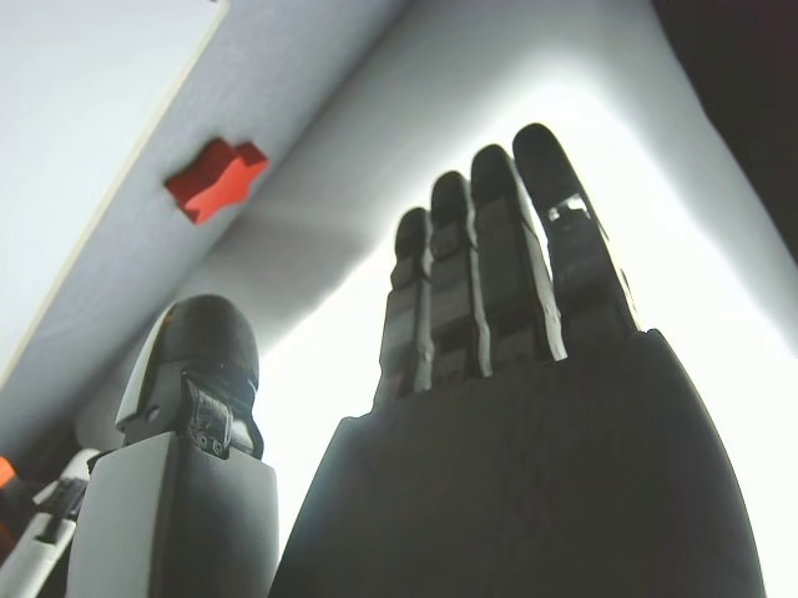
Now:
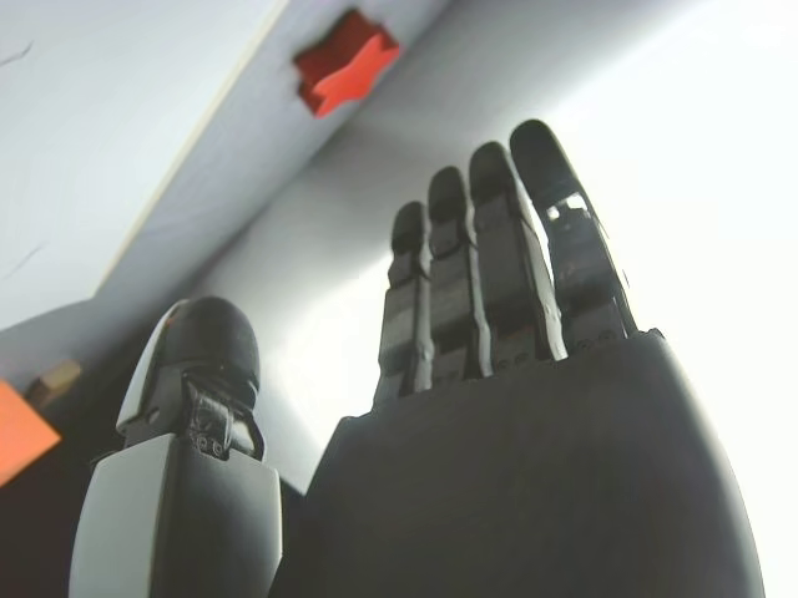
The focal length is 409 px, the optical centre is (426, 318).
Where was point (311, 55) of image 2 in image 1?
[179, 179]
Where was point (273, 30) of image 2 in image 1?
[135, 169]
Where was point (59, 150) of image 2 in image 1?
out of view
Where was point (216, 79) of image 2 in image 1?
[84, 214]
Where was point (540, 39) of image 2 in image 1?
[394, 143]
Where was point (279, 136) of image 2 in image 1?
[168, 239]
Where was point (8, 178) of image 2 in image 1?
out of view
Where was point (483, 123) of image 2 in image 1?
[360, 212]
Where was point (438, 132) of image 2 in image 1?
[323, 220]
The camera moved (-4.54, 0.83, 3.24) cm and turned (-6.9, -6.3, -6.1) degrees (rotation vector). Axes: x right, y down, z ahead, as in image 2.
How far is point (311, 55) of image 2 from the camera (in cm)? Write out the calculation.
Same point in image 1: (179, 179)
Lens distortion: small
With the camera's turn undone = (179, 179) rotated by (6.9, 6.3, 6.1) degrees = (244, 108)
Parallax in x = 244 − 311 = -67 px
Pixels from centre = 244 − 426 = -182 px
Depth = (focal length × move right − pixels from centre × move ahead) / parallax = (409 × (-4.54) − (-182) × 3.24) / (-67) = (-1856.86 − (-589.68)) / (-67) = -1267.18 / (-67) = 18.9 cm
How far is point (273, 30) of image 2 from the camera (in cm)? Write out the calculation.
Same point in image 1: (135, 169)
Lens distortion: small
With the camera's turn undone = (135, 169) rotated by (6.9, 6.3, 6.1) degrees = (204, 95)
Parallax in x = 204 − 273 = -69 px
Pixels from centre = 204 − 426 = -222 px
Depth = (focal length × move right − pixels from centre × move ahead) / parallax = (409 × (-4.54) − (-222) × 3.24) / (-69) = (-1856.86 − (-719.28)) / (-69) = -1137.58 / (-69) = 16.5 cm
